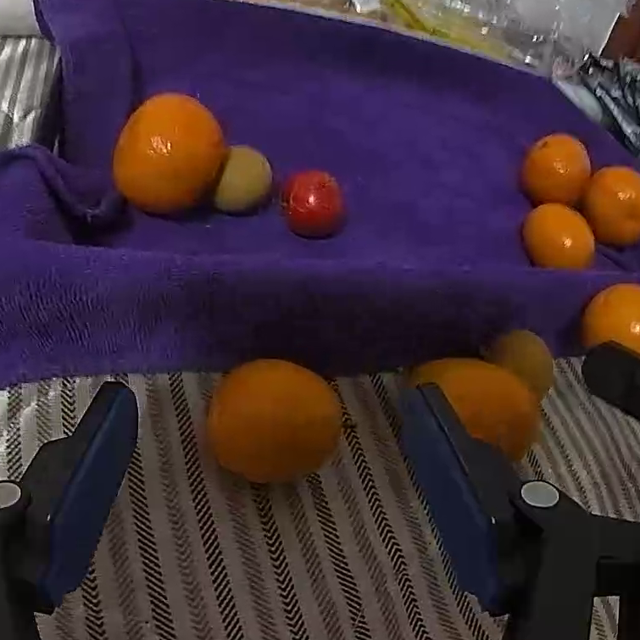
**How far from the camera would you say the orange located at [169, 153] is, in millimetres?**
163 millimetres.

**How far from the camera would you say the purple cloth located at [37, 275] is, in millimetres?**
116 millimetres.

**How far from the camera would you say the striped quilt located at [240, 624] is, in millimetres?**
101 millimetres.

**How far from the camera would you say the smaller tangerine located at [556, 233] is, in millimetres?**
203 millimetres.

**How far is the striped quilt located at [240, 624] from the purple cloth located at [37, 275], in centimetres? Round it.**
10 centimetres.

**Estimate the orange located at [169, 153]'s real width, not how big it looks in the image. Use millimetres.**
35 millimetres.

